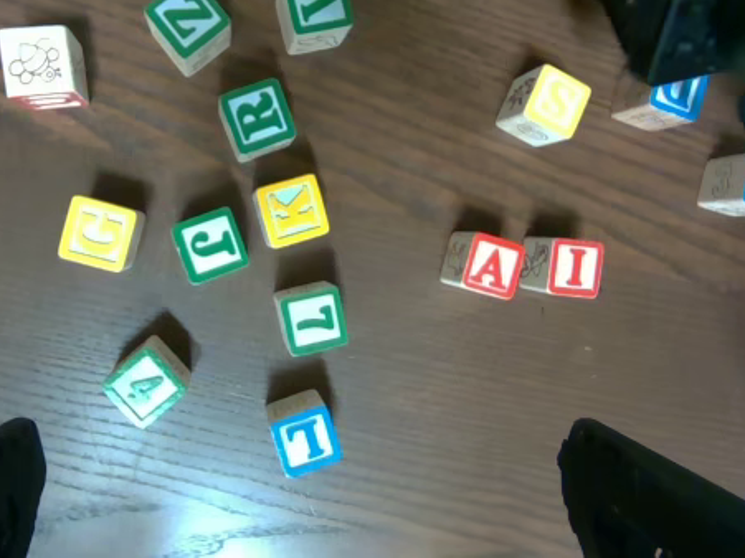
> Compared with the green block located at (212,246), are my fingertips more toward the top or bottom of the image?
bottom
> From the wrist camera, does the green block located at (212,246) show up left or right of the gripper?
left
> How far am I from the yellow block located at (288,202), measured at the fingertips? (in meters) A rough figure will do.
0.17 meters
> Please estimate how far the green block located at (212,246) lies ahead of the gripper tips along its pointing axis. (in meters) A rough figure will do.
0.16 meters
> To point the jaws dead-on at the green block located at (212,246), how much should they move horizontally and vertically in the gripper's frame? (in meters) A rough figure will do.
left 0.04 meters / down 0.03 meters
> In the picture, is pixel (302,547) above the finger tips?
no
